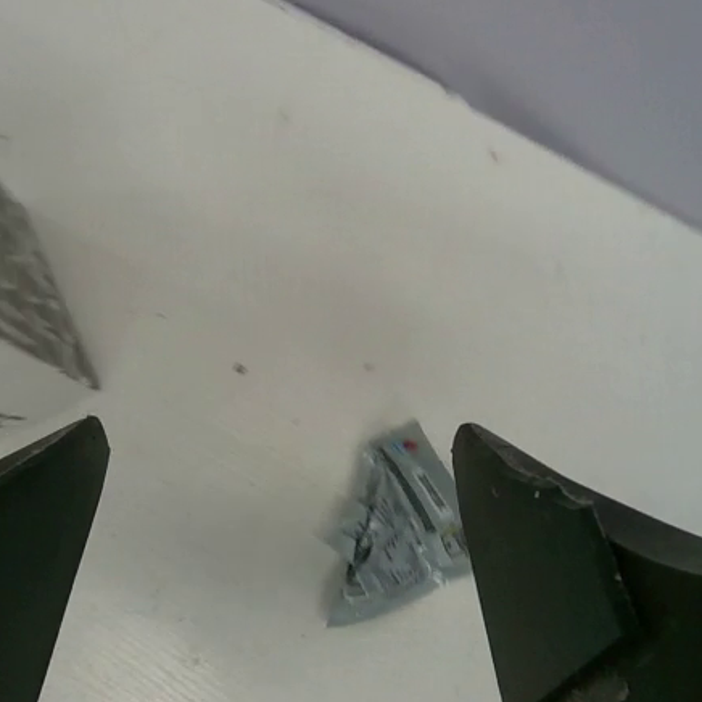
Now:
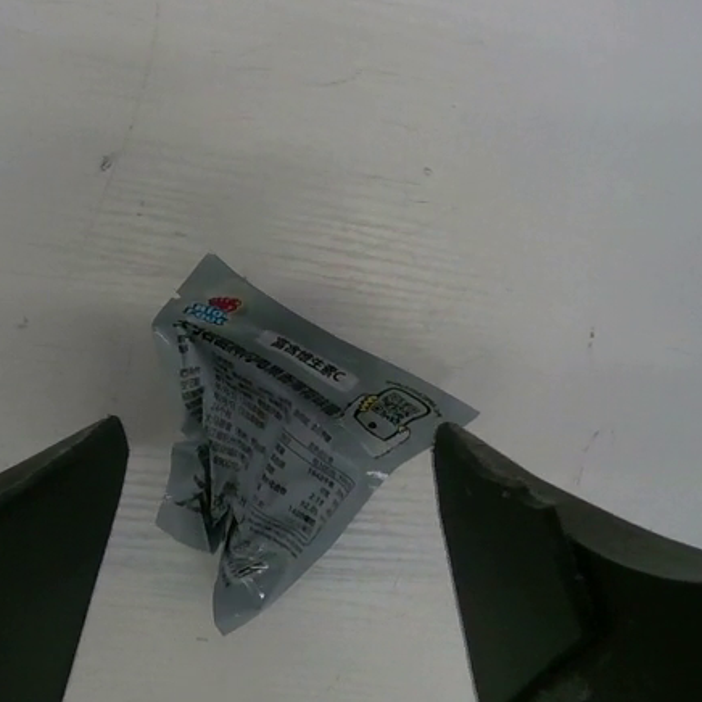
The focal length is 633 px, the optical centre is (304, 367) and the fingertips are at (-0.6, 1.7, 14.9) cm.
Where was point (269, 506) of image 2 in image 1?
[382, 563]
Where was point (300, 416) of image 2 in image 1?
[411, 525]
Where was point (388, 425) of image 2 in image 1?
[456, 547]
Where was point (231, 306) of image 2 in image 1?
[411, 447]
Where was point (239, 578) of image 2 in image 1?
[349, 599]
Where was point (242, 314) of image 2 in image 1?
[413, 454]
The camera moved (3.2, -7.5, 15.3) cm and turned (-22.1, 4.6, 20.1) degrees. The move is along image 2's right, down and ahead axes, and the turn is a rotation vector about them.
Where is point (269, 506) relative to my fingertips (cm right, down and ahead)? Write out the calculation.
Match in image 1: (382, 563)
Lens distortion: small
With the camera's turn undone = (382, 563) rotated by (22.1, -4.6, -20.1) degrees = (347, 289)
Shift in y = 289 - 506 = -217 px
Pixels from centre = 289 - 367 = -78 px
Depth = (focal length * move down - pixels from centre * move ahead) / shift = (633 * (-7.5) - (-78) * 15.3) / (-217) = (-4747.5 - (-1193.4)) / (-217) = -3554.1 / (-217) = 16.4 cm
Right of the camera = (x - centre x) * depth / focal length = (269 - 304) * 16.4 / 633 = -0.9 cm
Down from the camera = (y - centre y) * depth / focal length = (506 - 367) * 16.4 / 633 = 3.6 cm
Offset = (right, down, depth) - fingertips = (-0.9, 3.6, 16.4) - (-0.6, 1.7, 14.9) = (-0.3, 1.9, 1.5) cm
Between the fingers? no
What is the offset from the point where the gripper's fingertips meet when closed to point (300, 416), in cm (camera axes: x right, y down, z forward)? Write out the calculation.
Match in image 1: (411, 525)
Lens distortion: small
With the camera's turn undone = (411, 525) rotated by (22.1, -4.6, -20.1) degrees = (363, 245)
Shift in y = 245 - 416 = -171 px
Pixels from centre = 245 - 367 = -122 px
Depth = (focal length * move down - pixels from centre * move ahead) / shift = (633 * (-7.5) - (-122) * 15.3) / (-171) = (-4747.5 - (-1866.6)) / (-171) = -2880.9 / (-171) = 16.8 cm
Right of the camera = (x - centre x) * depth / focal length = (300 - 304) * 16.8 / 633 = -0.1 cm
Down from the camera = (y - centre y) * depth / focal length = (416 - 367) * 16.8 / 633 = 1.3 cm
Offset = (right, down, depth) - fingertips = (-0.1, 1.3, 16.8) - (-0.6, 1.7, 14.9) = (0.5, -0.4, 1.9) cm
Between the fingers? maybe
